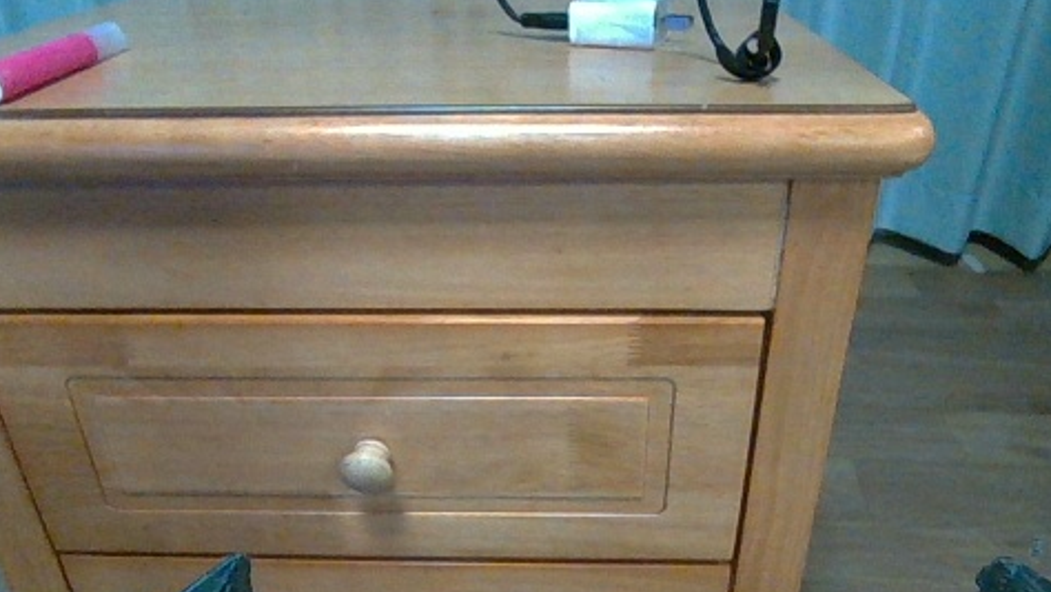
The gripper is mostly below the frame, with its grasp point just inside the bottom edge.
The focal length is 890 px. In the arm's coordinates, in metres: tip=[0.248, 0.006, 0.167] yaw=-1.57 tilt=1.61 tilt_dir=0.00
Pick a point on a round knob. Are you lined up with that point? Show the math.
Round knob: pixel (366, 466)
Going straight down, the gripper lands: below the picture
Offset right in the picture ~ -0.090 m
Offset up in the picture ~ 0.273 m
Picture right, in the arm's axes = (cos(yaw), sin(yaw)) = (cos(-1.57), sin(-1.57)) = (0.001, -1.000)
Picture up, in the arm's axes = (-sin(yaw), cos(yaw)) = (1.000, 0.001)
Move = offset right * picture right + offset up * picture up = -0.090 * (0.001, -1.000) + 0.273 * (1.000, 0.001) = (0.273, 0.090) m
New position = tip + move = (0.248, 0.006) + (0.273, 0.090) = (0.521, 0.096) m
Distance to move = sqrt(0.273**2 + 0.090**2) = 0.287 m
Lined up (within 0.02 m)? 0.287 >= 0.02, so no
